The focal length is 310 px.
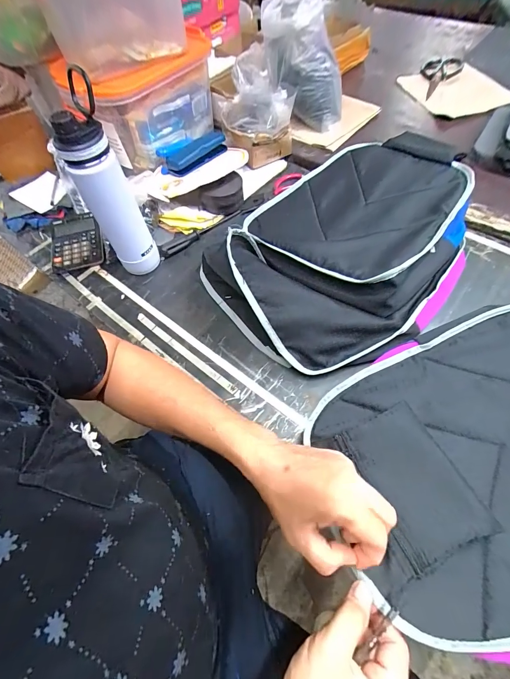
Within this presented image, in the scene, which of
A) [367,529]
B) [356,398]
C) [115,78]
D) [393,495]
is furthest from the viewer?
[115,78]

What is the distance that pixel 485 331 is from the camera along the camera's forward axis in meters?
0.444

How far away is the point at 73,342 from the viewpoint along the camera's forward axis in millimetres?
317

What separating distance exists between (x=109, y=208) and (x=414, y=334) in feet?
1.717

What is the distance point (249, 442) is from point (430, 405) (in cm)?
25.2

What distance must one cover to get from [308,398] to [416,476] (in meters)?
0.172

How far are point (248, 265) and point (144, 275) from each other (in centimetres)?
25.1

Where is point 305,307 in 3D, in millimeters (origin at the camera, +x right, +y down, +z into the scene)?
(77, -49, 468)

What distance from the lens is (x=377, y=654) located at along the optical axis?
25.7cm

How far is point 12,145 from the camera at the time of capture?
2.367ft

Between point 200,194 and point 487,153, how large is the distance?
2.144 ft

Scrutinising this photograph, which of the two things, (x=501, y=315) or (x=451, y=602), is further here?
(x=501, y=315)

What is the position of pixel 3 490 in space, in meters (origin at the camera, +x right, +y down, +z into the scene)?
(-0.151, 0.091, 0.185)

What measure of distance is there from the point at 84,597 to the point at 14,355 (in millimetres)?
185

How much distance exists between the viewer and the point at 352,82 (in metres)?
0.909

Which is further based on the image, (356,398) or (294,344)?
(294,344)

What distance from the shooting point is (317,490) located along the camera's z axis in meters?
0.273

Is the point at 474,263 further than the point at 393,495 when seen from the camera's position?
Yes

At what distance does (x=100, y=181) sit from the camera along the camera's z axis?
1.484ft

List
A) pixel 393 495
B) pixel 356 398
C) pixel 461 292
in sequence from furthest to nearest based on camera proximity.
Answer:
pixel 461 292 → pixel 356 398 → pixel 393 495

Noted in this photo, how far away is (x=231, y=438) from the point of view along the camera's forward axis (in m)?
0.322

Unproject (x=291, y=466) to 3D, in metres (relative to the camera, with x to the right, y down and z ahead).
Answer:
(0.035, 0.123, 0.297)

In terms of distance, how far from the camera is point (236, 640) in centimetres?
38.2
